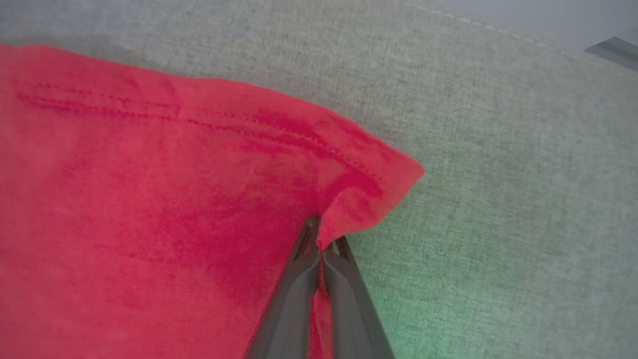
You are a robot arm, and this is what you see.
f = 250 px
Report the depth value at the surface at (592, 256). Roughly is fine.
11 centimetres

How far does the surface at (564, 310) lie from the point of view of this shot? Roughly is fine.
11 centimetres

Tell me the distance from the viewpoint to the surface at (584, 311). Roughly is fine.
11 centimetres

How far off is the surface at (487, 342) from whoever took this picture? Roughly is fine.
11 centimetres

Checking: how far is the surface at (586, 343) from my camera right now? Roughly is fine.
11 centimetres

